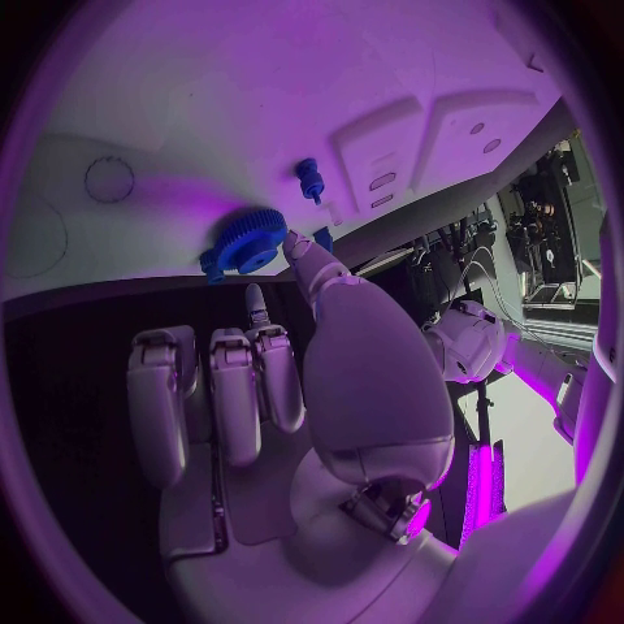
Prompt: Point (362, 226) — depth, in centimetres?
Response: Point (362, 226) sits about 24.1cm away.

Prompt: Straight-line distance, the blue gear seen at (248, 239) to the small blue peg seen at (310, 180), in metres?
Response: That's roughly 0.055m.

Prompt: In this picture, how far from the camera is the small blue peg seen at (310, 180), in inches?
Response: Depth: 3.7in.

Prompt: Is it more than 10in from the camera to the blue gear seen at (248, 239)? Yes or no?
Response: No

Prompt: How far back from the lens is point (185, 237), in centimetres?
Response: Its depth is about 10.4cm.

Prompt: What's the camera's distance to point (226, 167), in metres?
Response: The depth is 0.072m.

